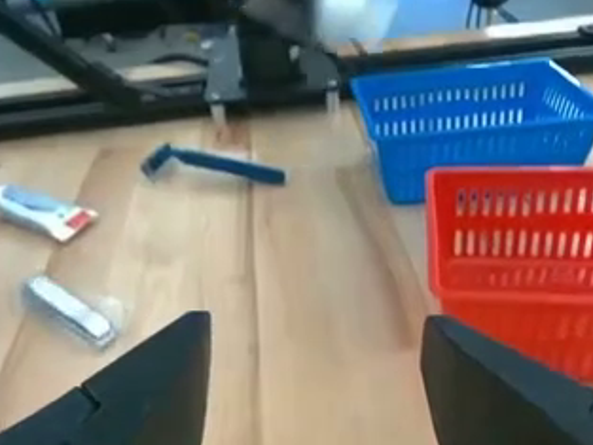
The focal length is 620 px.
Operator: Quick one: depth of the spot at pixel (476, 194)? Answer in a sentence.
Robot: The spot at pixel (476, 194) lies at roughly 0.354 metres from the camera.
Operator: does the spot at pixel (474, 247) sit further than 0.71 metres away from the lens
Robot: No
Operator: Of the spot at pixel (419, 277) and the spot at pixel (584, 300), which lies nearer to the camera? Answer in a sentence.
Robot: Out of the spot at pixel (419, 277) and the spot at pixel (584, 300), closest to the camera is the spot at pixel (584, 300).
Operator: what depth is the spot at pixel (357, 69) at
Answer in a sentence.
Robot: The camera is separated from the spot at pixel (357, 69) by 0.609 metres.
